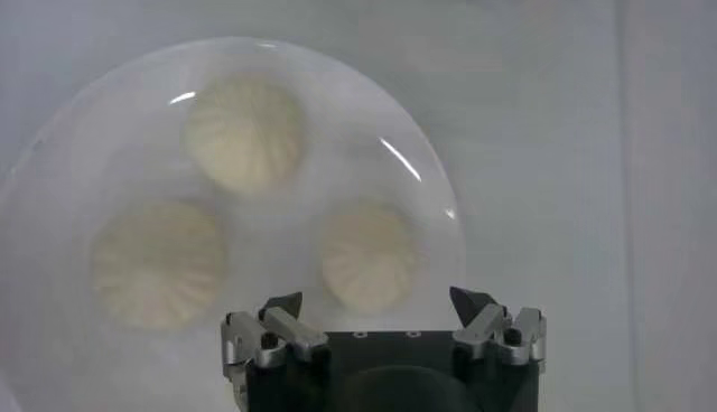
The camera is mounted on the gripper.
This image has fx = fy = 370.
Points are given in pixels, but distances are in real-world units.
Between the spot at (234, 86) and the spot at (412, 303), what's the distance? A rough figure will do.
0.23 m
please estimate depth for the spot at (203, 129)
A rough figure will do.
0.28 m
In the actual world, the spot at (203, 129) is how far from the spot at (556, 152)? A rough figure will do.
0.37 m
